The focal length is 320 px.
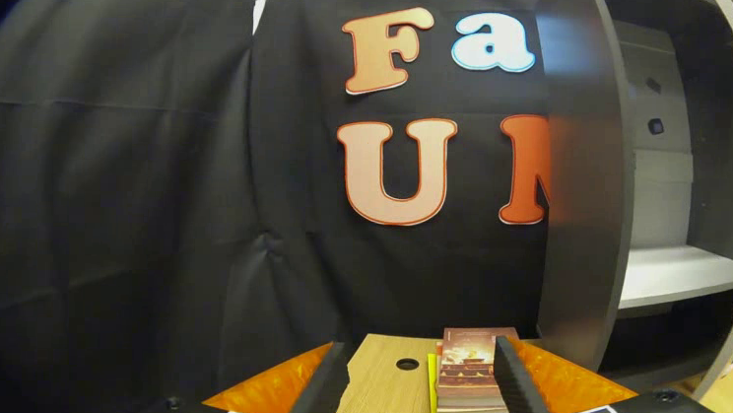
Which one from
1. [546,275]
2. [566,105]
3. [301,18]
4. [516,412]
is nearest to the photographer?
[516,412]

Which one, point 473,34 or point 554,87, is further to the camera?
point 473,34

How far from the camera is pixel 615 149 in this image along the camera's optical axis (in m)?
0.280

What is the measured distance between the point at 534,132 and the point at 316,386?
2.579 ft

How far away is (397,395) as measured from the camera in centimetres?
55.5

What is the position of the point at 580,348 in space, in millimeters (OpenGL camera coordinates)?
(310, -248, -341)

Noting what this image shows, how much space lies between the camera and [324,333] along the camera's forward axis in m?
0.939

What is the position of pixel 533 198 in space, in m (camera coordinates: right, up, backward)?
(0.416, 0.022, -0.702)

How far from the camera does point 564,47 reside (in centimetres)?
39.9

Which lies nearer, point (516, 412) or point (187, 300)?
point (516, 412)

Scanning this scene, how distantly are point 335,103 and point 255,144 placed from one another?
270 mm

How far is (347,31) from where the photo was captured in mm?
843

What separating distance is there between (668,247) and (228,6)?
146.8cm

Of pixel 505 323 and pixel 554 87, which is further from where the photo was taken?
pixel 505 323

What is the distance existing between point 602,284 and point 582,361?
145 millimetres

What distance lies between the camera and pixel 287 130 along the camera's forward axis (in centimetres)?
87.9

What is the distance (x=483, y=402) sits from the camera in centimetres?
40.2

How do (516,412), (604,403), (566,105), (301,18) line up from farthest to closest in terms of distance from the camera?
(301,18) > (566,105) > (516,412) > (604,403)

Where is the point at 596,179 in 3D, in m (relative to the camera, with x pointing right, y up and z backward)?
(0.314, 0.041, -0.343)

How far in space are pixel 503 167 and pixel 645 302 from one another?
536 mm

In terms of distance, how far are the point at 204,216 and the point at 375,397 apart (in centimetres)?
62.3

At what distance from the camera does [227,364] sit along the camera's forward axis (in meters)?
0.688

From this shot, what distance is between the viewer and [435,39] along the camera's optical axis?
773 mm
